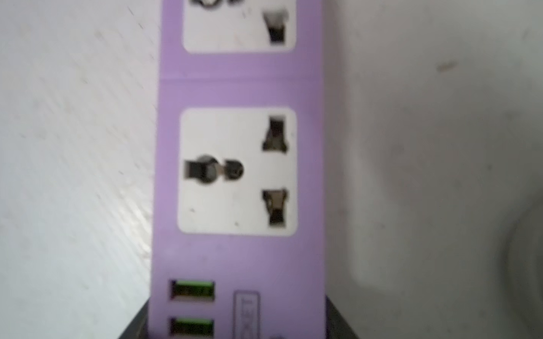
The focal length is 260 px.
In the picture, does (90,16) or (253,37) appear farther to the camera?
(90,16)

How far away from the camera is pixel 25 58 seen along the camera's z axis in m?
0.085

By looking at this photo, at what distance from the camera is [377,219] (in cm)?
9.7

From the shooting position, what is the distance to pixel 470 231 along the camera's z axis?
0.100 meters

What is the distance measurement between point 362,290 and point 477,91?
78mm

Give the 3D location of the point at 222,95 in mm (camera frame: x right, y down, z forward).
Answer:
(-13, -18, 65)

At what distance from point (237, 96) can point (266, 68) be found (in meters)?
0.010

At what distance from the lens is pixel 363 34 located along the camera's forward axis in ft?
0.318

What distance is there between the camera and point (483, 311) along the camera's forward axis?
0.099m

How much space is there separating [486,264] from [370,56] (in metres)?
0.078

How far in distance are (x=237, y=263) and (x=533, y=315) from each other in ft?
0.340

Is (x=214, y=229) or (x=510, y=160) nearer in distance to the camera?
(x=214, y=229)

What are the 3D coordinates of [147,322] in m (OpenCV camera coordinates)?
(-0.033, 0.038, 0.066)

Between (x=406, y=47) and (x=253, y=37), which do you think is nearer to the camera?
(x=253, y=37)

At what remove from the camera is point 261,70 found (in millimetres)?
66

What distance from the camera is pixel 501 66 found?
3.97 inches

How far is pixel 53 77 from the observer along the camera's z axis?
8.6cm

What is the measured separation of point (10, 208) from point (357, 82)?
0.137 m

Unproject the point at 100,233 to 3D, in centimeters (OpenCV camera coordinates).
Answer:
(-6.3, 2.2, 8.8)

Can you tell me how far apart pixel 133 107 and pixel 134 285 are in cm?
6.1

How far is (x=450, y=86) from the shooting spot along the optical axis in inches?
3.91
